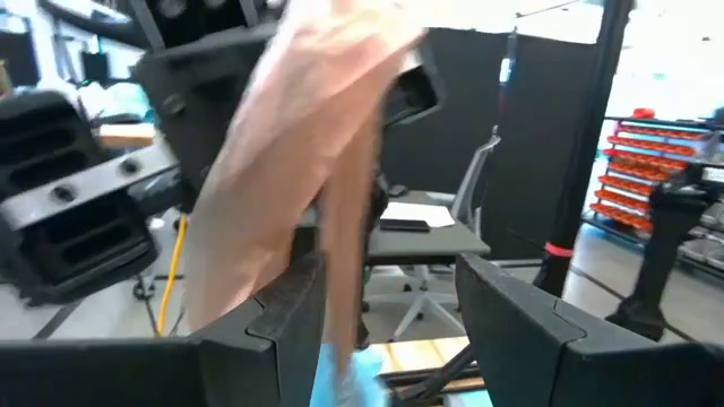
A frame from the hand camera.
1. How far is pixel (465,241) from pixel (164,88)? Give it in centimeters. Tell me briefly.
About 102.4 cm.
2. In this image, which is closer: pixel (164,88) or pixel (681,231)? Answer in a sentence.
It looks like pixel (164,88) is nearer.
3. Checking: how far is pixel (217,52) from my camera right now? Give it in centimeters. Tell me briefly.
Looks like 11.7 cm.
4. What is the direct line distance between pixel (681,231) and pixel (307,149)? Give it in centimeters. Tell me briefly.
About 80.3 cm.
5. ok so pixel (465,241) and pixel (307,149), which one is further away from the camera in this shot
Answer in a sentence.
It would be pixel (465,241).
6. Estimate how far from the lens pixel (332,145) is. Give it in centimeters. Answer in a sentence.
I'd estimate 9.9 cm.
